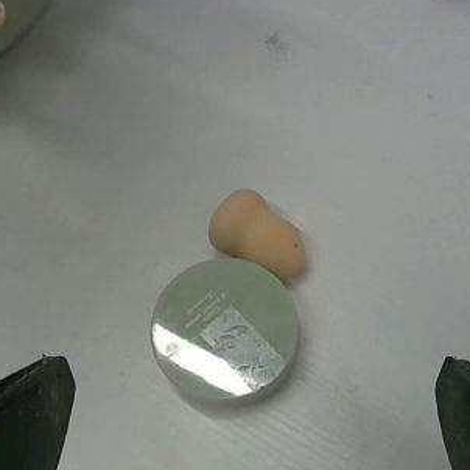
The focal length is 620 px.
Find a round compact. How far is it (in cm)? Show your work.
Pixel: (226, 327)
Edges: (151, 330), (298, 330)
Size in the image = 298 - 151 = 147 px
Real size ≈ 7.5 cm
Distance = focal length × real size / size in the image = 620 × 7.5 / 147 = 31.6 cm
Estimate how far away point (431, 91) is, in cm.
38.1
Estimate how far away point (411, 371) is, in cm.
32.3
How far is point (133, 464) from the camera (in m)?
0.32
